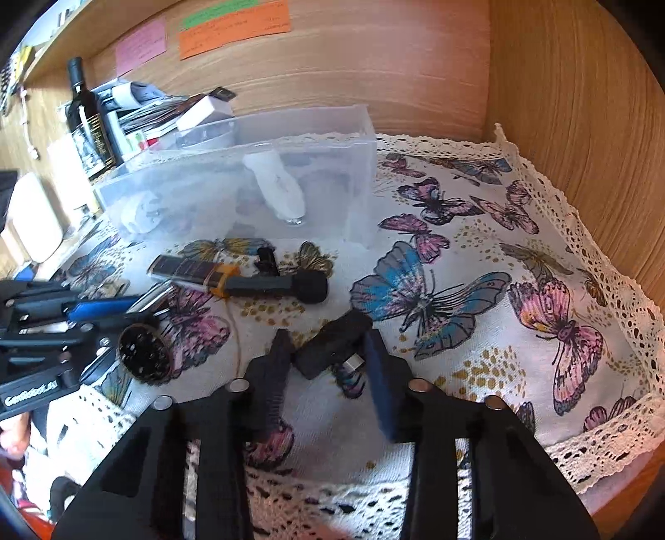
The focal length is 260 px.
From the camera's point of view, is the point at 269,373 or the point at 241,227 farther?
the point at 241,227

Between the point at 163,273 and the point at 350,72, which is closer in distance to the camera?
the point at 163,273

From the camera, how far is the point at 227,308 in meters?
0.144

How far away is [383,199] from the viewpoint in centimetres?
21.8

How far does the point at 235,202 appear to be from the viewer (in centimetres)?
16.9

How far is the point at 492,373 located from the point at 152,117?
47.7 cm

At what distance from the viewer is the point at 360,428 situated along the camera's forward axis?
92mm

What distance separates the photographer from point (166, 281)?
0.154m

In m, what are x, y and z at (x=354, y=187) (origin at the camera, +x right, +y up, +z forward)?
(0.017, 0.054, 0.150)

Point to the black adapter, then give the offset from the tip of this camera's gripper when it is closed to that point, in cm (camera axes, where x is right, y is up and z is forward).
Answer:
(333, 343), offset (0.2, 0.5, -1.2)

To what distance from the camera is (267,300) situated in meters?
0.147

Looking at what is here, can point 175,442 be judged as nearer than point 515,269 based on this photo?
Yes

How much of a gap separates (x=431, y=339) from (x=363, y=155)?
105 mm

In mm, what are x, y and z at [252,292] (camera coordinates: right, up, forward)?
(-43, -10, 145)

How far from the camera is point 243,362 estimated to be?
119mm

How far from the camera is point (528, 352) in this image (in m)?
0.097

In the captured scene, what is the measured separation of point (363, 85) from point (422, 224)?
28.3cm

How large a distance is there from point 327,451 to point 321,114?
0.987ft
